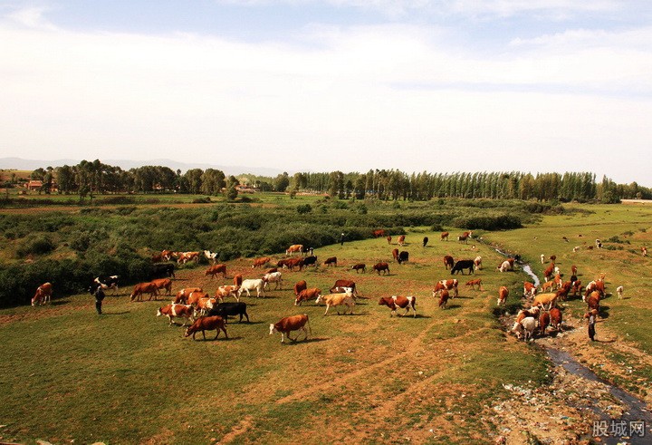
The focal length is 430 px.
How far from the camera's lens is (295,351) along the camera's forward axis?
18234mm

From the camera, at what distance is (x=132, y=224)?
53094 mm

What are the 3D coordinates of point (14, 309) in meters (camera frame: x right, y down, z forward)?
(-18.72, 5.23, 25.72)

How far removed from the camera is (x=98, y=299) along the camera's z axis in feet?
78.6

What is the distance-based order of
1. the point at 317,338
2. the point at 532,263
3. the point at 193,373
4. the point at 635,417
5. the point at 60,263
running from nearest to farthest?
the point at 635,417
the point at 193,373
the point at 317,338
the point at 60,263
the point at 532,263

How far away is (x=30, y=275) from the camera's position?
91.6 ft

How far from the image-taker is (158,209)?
71.4m

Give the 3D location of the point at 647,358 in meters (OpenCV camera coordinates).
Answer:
(12.89, 5.45, 17.16)

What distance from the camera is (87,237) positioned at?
42.3 meters

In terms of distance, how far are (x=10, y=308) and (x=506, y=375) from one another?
2778 cm

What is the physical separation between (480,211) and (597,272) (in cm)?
4791

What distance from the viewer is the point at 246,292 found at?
90.5 feet

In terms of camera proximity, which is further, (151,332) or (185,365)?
(151,332)

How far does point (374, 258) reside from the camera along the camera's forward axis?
4075cm

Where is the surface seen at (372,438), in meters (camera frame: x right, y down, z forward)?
(1.30, 6.00, 11.90)

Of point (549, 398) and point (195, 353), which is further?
point (195, 353)

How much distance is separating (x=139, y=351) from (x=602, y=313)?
23.5 m

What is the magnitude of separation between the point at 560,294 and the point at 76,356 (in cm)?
2610

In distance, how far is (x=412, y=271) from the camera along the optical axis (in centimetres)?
3484

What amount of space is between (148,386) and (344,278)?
63.3ft

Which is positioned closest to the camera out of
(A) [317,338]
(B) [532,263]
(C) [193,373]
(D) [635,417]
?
(D) [635,417]

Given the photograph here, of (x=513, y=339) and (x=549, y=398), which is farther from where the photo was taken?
(x=513, y=339)

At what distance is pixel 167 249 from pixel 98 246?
678cm
